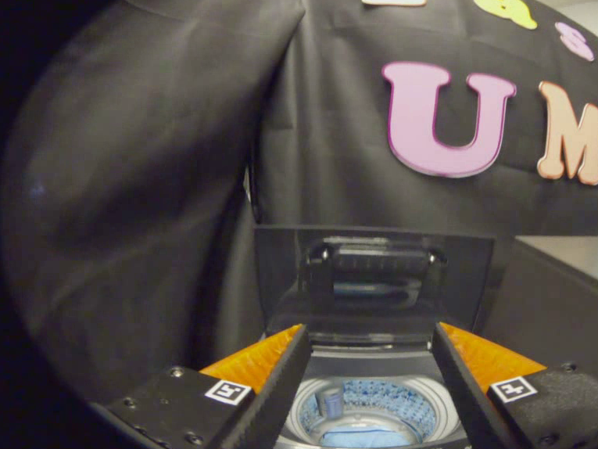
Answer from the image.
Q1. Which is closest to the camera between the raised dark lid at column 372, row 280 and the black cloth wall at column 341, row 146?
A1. raised dark lid

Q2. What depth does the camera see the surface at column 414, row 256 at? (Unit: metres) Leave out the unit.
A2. 0.306

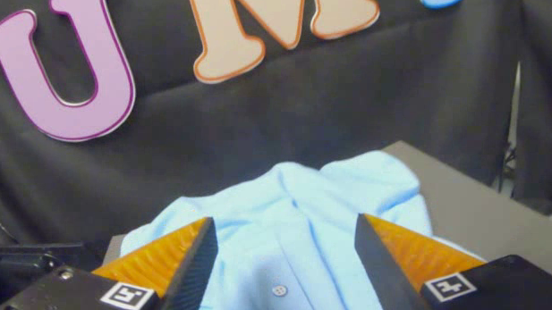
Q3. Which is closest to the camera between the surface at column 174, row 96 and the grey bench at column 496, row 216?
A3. grey bench at column 496, row 216

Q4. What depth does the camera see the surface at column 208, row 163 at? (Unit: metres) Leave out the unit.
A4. 0.519

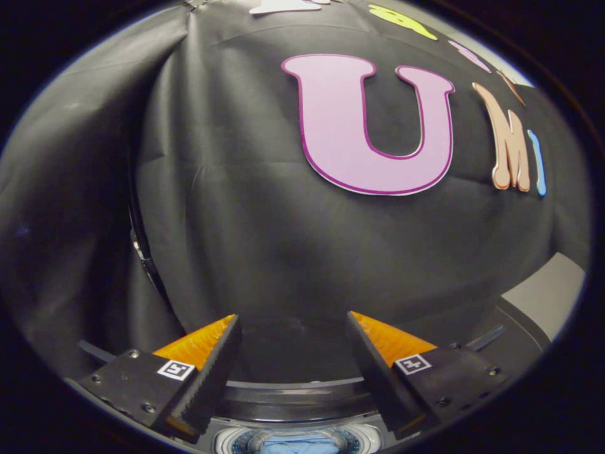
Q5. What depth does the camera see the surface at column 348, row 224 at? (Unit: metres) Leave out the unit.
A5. 0.259

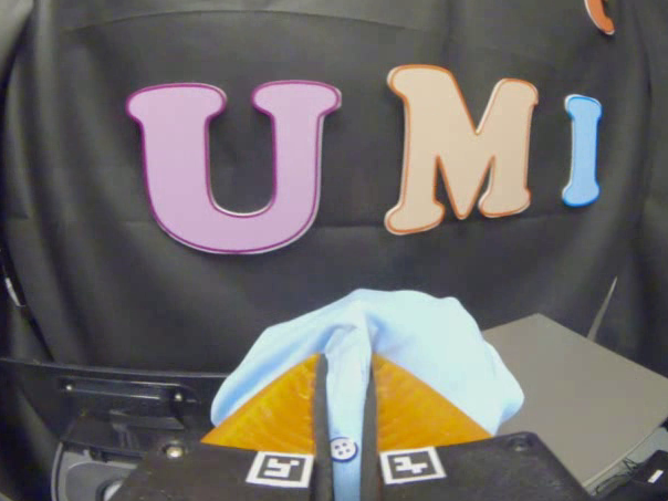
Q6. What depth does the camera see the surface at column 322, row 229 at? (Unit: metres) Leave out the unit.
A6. 0.534

